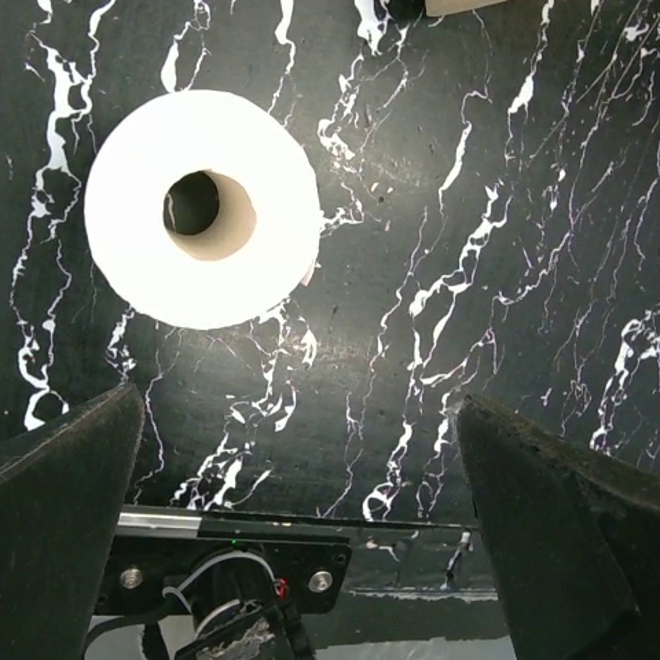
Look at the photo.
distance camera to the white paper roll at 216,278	0.25 m
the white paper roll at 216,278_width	0.10 m
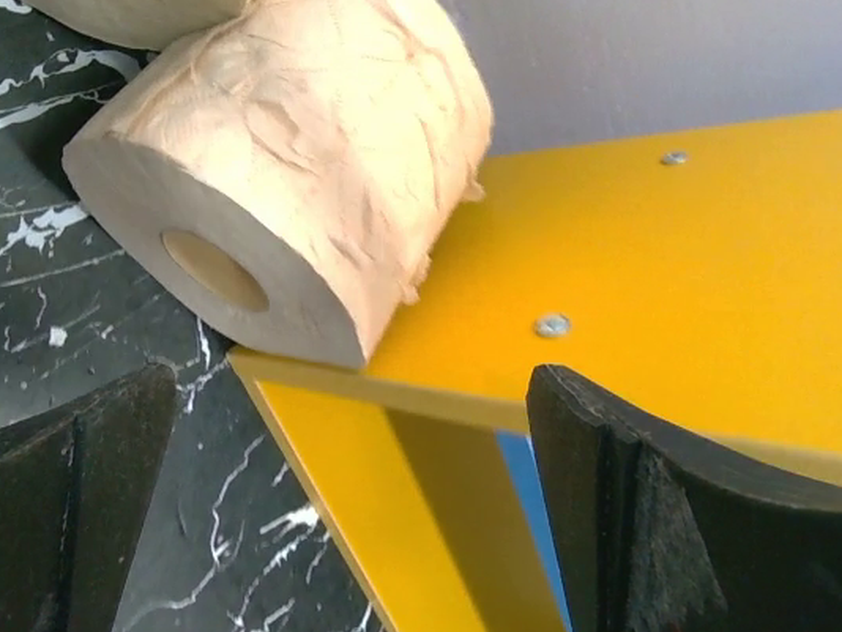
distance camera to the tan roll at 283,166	0.16 m
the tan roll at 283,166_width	0.14 m
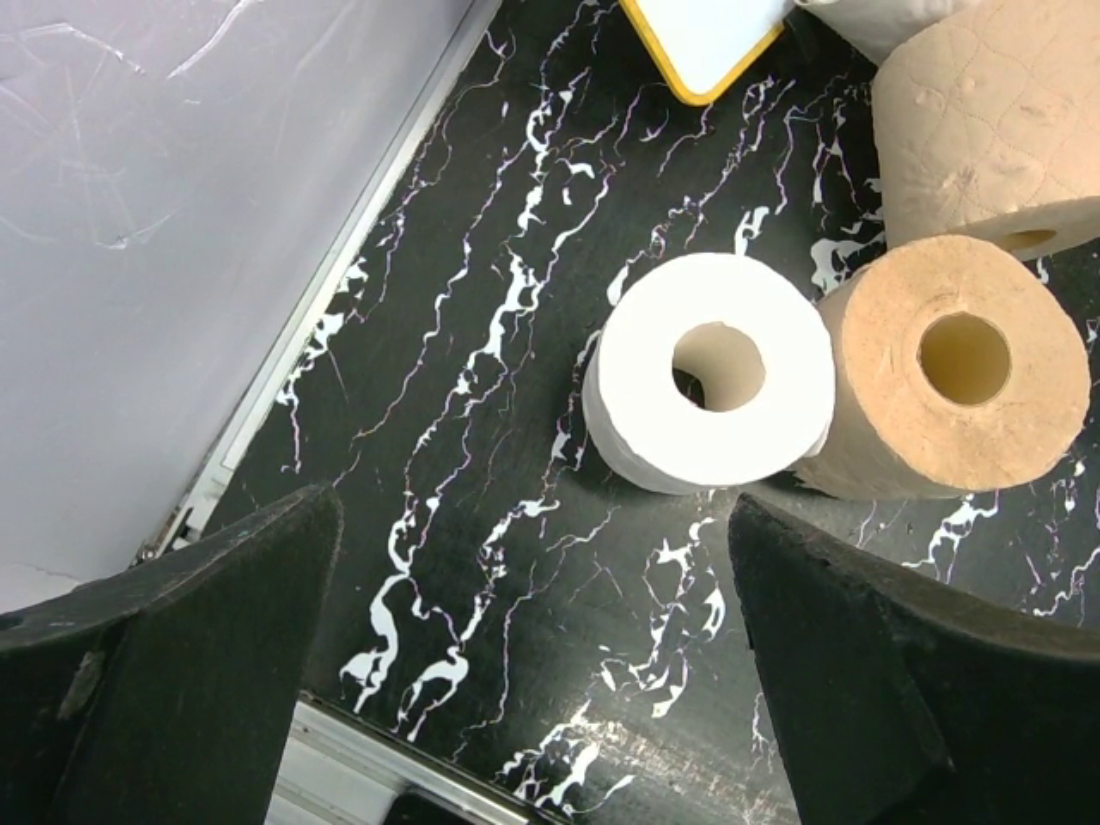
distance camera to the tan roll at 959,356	0.31 m
